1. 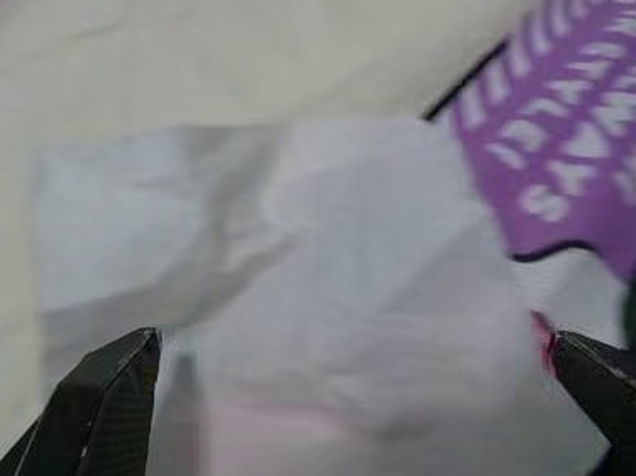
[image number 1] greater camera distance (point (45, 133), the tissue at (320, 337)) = Point (45, 133)
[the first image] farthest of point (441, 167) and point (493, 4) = Point (493, 4)
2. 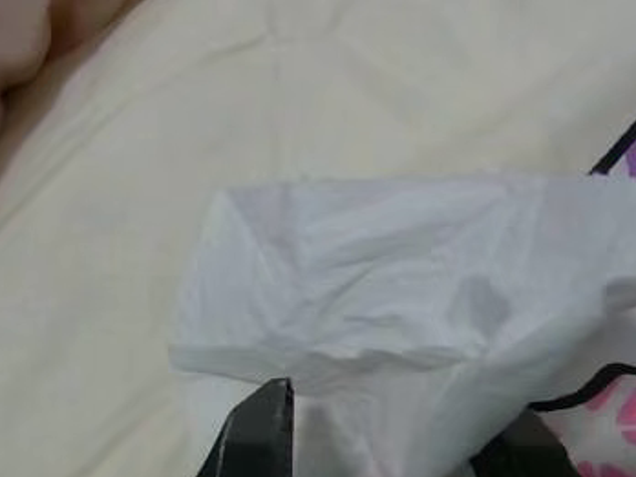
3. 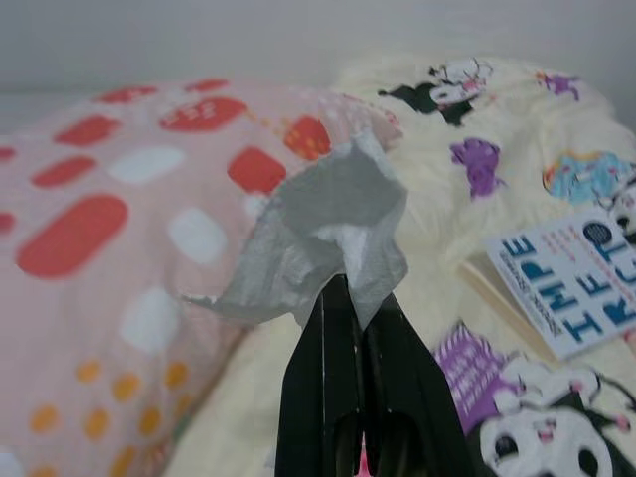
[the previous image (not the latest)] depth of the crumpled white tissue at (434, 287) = 11 cm
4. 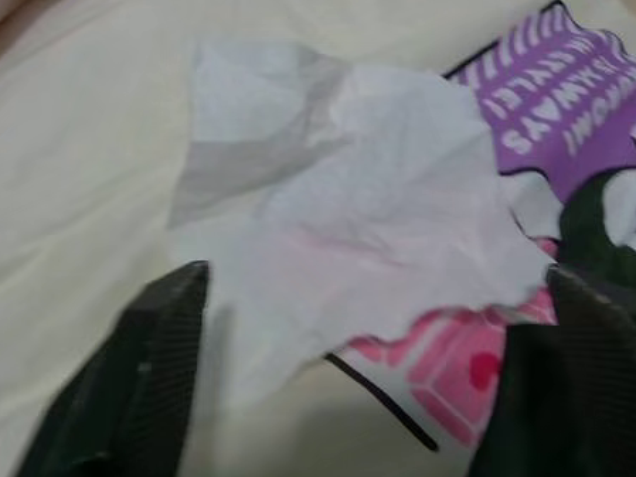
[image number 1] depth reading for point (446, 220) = 13 cm
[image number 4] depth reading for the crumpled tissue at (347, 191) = 16 cm
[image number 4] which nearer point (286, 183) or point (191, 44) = Point (286, 183)
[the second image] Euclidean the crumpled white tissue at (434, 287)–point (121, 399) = 7 cm
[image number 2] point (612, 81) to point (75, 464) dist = 13 cm
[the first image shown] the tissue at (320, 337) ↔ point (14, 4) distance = 13 cm
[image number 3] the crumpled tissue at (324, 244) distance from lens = 11 cm
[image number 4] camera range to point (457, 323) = 14 cm
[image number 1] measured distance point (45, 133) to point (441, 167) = 10 cm
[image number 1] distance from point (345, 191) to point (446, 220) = 2 cm
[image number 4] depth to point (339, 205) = 16 cm
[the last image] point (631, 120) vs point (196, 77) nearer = Point (196, 77)
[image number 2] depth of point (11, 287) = 16 cm
